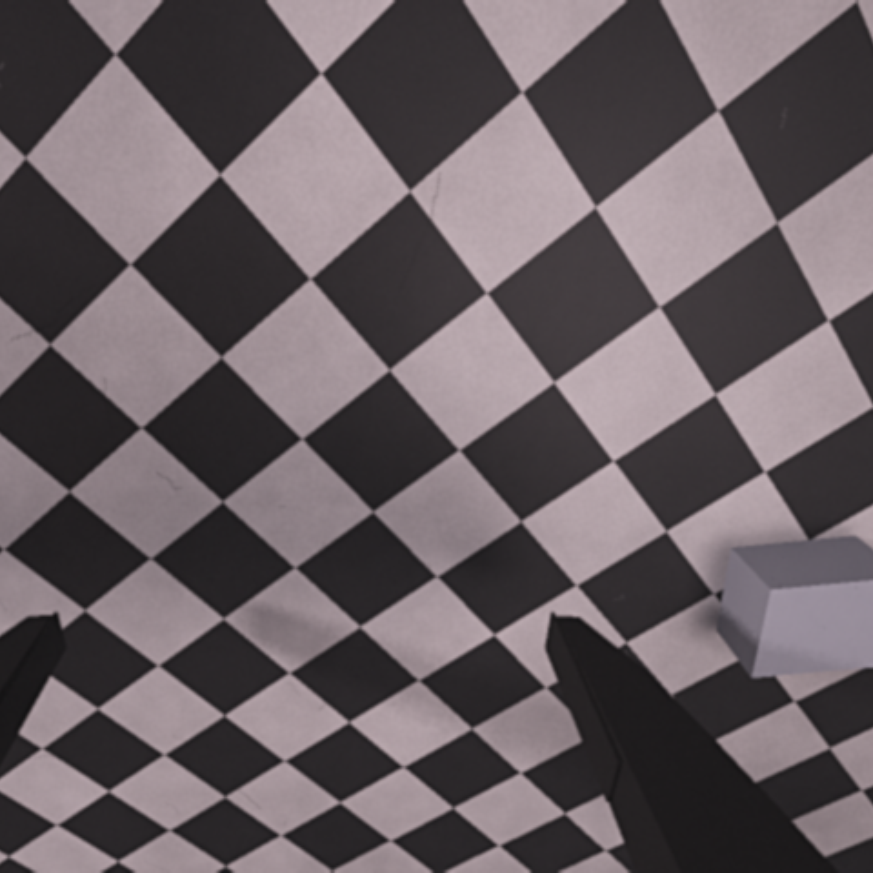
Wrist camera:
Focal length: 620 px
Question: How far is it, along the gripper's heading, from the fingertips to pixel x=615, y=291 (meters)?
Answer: The approach-axis offset between the TCP and pixel x=615, y=291 is 0.021 m.

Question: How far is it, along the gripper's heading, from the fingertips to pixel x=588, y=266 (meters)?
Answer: The approach-axis offset between the TCP and pixel x=588, y=266 is 0.021 m.

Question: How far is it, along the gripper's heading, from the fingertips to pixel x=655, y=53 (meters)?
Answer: The approach-axis offset between the TCP and pixel x=655, y=53 is 0.020 m.

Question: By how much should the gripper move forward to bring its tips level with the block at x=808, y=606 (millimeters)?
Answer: To be level with the block at x=808, y=606, the gripper must still advance 6 mm.

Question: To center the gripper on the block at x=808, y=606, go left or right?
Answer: Relative to the end effector, the block at x=808, y=606 falls on the right.

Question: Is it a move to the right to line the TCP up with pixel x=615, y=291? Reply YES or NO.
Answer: YES.

